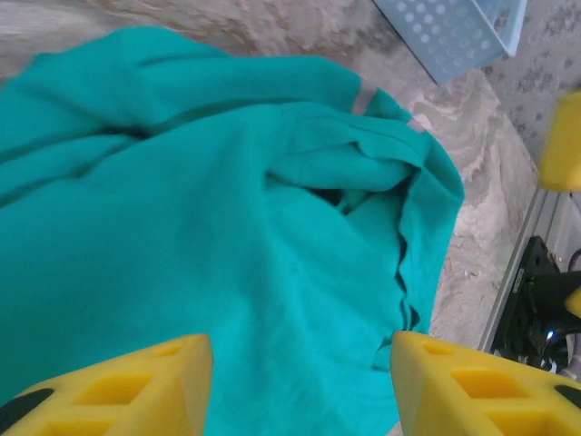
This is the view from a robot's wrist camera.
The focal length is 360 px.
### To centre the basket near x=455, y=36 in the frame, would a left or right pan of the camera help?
right

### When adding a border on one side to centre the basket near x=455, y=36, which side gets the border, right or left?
right

